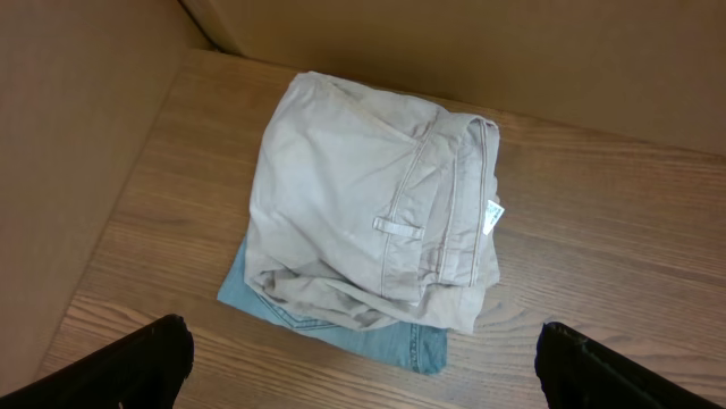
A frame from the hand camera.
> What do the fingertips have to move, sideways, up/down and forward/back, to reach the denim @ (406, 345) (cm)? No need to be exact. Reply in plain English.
Reaching the denim @ (406, 345) means the fingers travel 4 cm right, 23 cm down and 21 cm forward.
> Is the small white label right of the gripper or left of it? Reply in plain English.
With the gripper as reference, the small white label sits to the right.
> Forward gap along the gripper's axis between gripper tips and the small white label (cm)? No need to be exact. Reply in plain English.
The approach depth from the fingertips to the small white label is about 30 cm.
